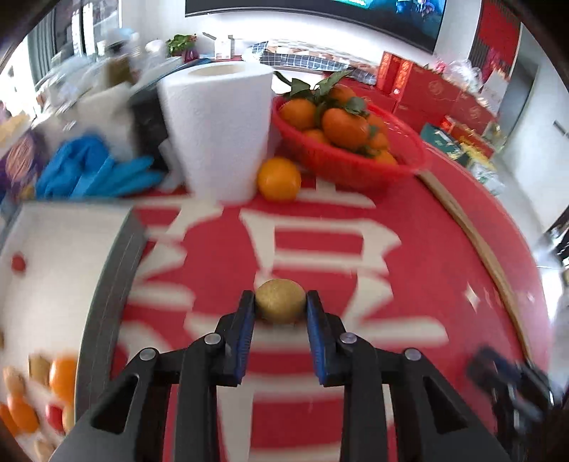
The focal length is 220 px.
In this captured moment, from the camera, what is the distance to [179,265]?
0.14 meters

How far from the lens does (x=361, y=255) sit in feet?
0.51

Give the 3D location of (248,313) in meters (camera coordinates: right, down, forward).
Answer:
(-0.014, 0.033, 0.097)

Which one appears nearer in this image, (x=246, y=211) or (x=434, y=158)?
(x=246, y=211)

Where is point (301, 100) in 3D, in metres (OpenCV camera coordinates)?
(0.021, -0.131, 0.170)

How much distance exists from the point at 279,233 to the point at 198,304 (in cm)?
7.6

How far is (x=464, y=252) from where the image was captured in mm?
171

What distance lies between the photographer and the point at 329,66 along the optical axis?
998 millimetres

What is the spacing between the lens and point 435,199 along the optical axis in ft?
0.69

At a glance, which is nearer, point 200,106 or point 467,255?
point 200,106

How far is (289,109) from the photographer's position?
17.1cm

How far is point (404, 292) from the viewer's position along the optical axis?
142 millimetres

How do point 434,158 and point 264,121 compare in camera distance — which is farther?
point 434,158

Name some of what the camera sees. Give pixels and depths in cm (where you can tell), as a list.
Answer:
- brown-green kiwi (281, 301): 10.5 cm
- white tray (53, 284)
- snack tub (20, 160)
- loose orange (279, 178): 15.8 cm
- paper towel roll (215, 128): 12.1 cm

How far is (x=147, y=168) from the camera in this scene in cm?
16.5

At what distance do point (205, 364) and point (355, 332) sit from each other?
0.319ft

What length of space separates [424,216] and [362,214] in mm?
79

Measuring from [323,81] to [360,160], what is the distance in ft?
0.33
